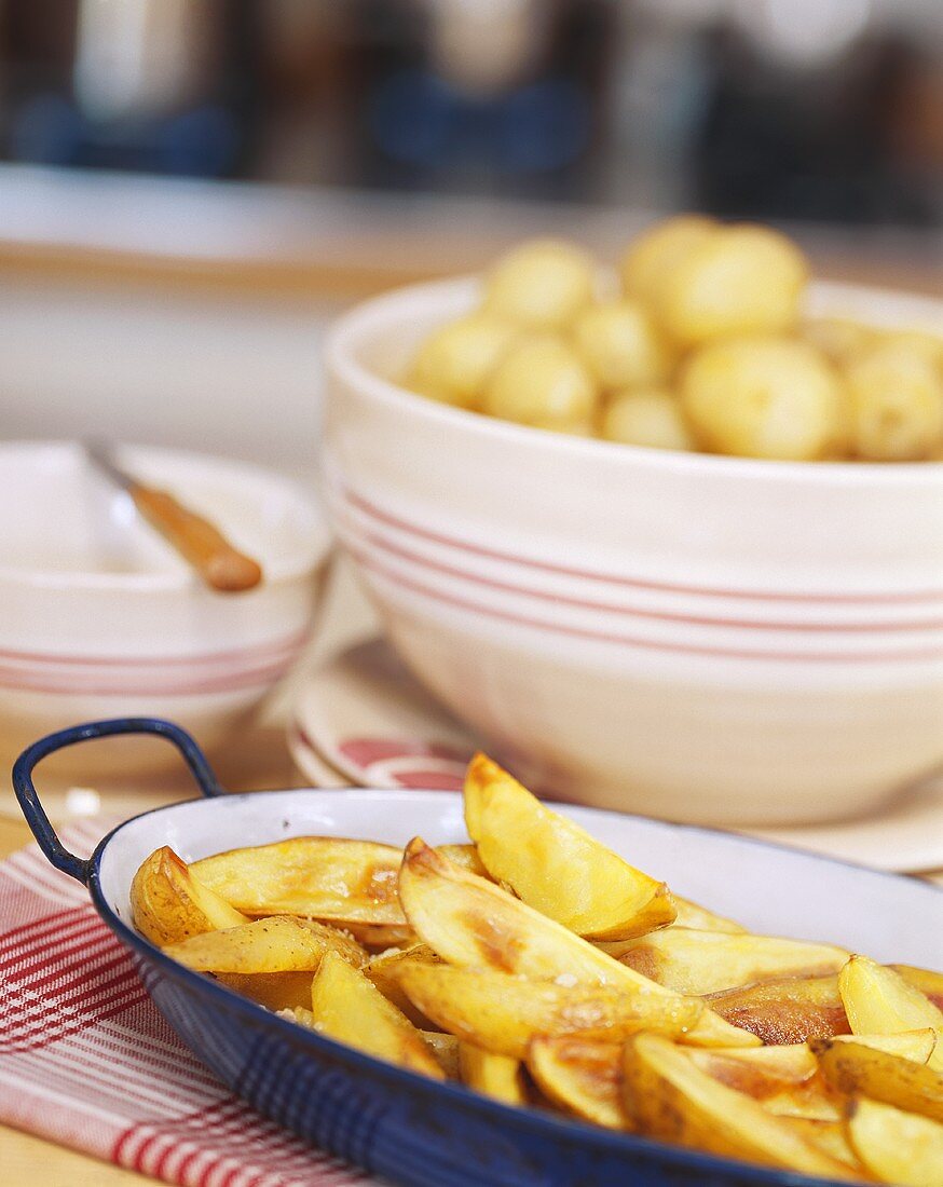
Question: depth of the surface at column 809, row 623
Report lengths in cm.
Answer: 79.8 centimeters

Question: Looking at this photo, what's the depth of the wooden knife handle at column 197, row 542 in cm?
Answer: 85.4 centimeters

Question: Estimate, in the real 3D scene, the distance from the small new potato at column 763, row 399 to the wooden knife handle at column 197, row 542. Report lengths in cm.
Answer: 20.4 centimeters

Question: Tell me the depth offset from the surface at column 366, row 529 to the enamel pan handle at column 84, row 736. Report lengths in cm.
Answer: -16.2 centimeters

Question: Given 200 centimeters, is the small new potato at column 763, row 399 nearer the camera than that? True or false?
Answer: true

